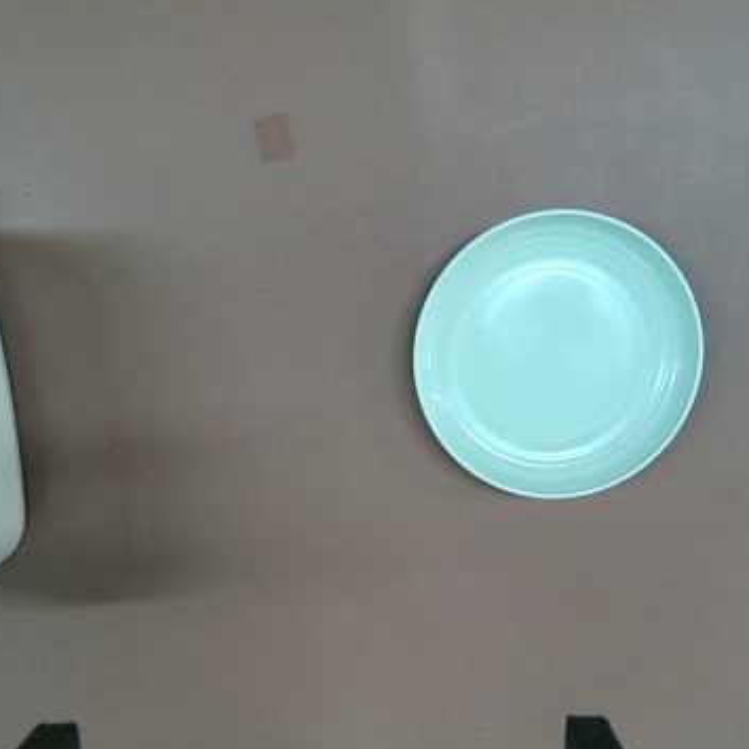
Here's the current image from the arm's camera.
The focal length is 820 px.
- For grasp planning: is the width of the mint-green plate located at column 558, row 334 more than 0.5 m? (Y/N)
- N
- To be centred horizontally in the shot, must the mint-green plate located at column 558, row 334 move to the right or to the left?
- Left
